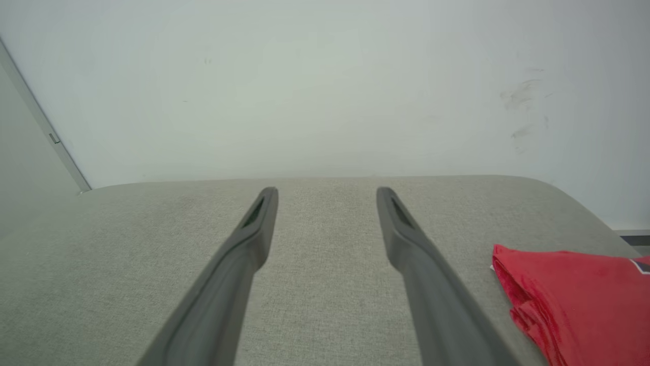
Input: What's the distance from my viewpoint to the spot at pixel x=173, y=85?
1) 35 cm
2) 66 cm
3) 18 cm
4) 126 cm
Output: 2
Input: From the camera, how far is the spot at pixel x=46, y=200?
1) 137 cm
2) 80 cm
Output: 2
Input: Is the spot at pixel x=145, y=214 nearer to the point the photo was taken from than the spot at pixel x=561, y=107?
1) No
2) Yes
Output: 2
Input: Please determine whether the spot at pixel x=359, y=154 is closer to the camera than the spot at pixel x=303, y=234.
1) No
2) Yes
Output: 1
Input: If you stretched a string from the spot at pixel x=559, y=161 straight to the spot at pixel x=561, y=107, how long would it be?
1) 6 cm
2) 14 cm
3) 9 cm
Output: 2
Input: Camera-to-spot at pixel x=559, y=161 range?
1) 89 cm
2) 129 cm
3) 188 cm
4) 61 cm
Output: 4
